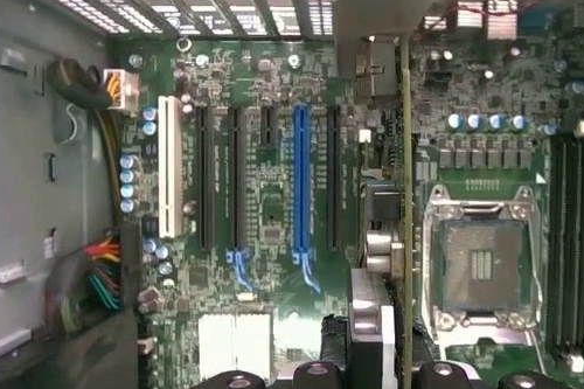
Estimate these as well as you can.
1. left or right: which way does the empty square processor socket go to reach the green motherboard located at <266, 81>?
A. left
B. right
A
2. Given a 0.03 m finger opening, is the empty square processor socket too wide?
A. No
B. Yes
B
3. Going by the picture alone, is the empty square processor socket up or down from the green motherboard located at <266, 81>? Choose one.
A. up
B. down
B
